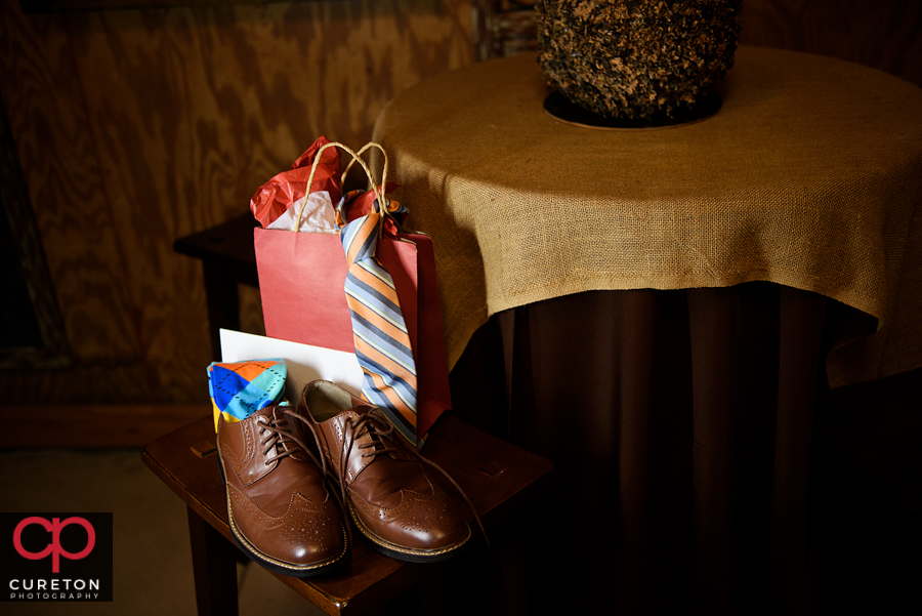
Operator: How far away from the viewer does the brown leather shoe at [381, 479] sit?
Robot: The brown leather shoe at [381, 479] sits about 1.25 metres away.
Operator: how about the colorful patterned sock at [245, 387], is it farther than 3 metres from the camera
Reply YES or NO.
Robot: NO
Operator: Can you tell how far the orange and blue striped tie at [379, 327] is from the camera?
Robot: Around 1.35 metres.
Operator: what is distance of the white envelope at [295, 361] to the camera
Robot: It's about 1.42 metres away.
Operator: Which has more distance from the camera: point [496, 464] or point [547, 519]?
Robot: Point [547, 519], I'd say.
Operator: Is point [786, 452] out past 0.86 metres from the camera? Reply YES or NO.
Robot: YES
Operator: depth from camera for point [865, 240]
Robot: Looks like 1.35 metres.
Operator: How far is the orange and blue striped tie at [379, 327] away from the white envelope at [295, 361]?
Robot: It comes to 0.15 metres.
